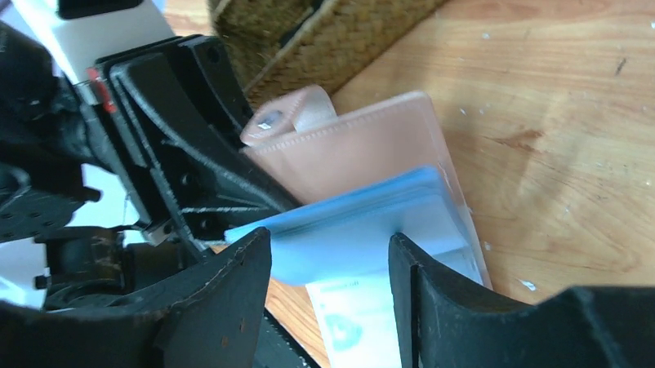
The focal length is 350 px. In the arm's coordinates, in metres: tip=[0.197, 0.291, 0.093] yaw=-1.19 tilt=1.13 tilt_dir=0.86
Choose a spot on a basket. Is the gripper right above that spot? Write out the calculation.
Basket: pixel (301, 42)
Going straight down, the gripper lands at: (431, 228)
Offset right in the image ~ -0.047 m
Offset up in the image ~ 0.109 m
Image right, in the arm's axes = (cos(yaw), sin(yaw)) = (cos(-1.19), sin(-1.19)) = (0.372, -0.928)
Image up, in the arm's axes = (-sin(yaw), cos(yaw)) = (0.928, 0.372)
Move = offset right * image right + offset up * image up = -0.047 * (0.372, -0.928) + 0.109 * (0.928, 0.372) = (0.084, 0.084) m
Goal = tip + move = (0.197, 0.291) + (0.084, 0.084) = (0.281, 0.375) m
Length of the move = sqrt(0.084**2 + 0.084**2) = 0.119 m
Lined up (within 0.02 m)? 0.119 >= 0.02, so no
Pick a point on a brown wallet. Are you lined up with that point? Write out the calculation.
Brown wallet: pixel (327, 152)
Going straight down, the gripper lands at: (431, 228)
Offset right in the image ~ -0.007 m
Offset up in the image ~ 0.037 m
Image right, in the arm's axes = (cos(yaw), sin(yaw)) = (cos(-1.19), sin(-1.19)) = (0.372, -0.928)
Image up, in the arm's axes = (-sin(yaw), cos(yaw)) = (0.928, 0.372)
Move = offset right * image right + offset up * image up = -0.007 * (0.372, -0.928) + 0.037 * (0.928, 0.372) = (0.032, 0.020) m
Goal = tip + move = (0.197, 0.291) + (0.032, 0.020) = (0.229, 0.311) m
Length of the move = sqrt(0.032**2 + 0.020**2) = 0.038 m
Lined up (within 0.02 m)? 0.038 >= 0.02, so no
